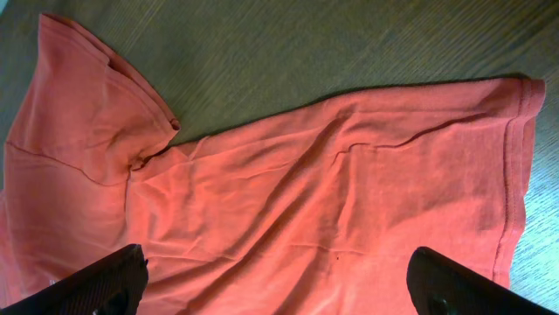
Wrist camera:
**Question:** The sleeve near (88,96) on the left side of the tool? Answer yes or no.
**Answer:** yes

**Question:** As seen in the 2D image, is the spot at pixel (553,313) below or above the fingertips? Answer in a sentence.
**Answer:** In the 2D image, the spot at pixel (553,313) is below the fingertips.

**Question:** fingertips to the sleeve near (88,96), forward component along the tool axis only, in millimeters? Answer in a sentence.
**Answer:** Moving straight along its axis, the tool tip reaches the level of the sleeve near (88,96) after 246 millimeters.

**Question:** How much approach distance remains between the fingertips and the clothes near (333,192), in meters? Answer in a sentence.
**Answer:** To be level with the clothes near (333,192), the gripper must still advance 0.174 meters.

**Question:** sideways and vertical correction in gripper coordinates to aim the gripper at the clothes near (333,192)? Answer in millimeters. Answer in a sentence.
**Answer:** The alignment correction needed for the clothes near (333,192) in the end effector's frame is 56 millimeters right and 81 millimeters down.

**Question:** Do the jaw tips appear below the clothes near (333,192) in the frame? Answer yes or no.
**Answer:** Yes.

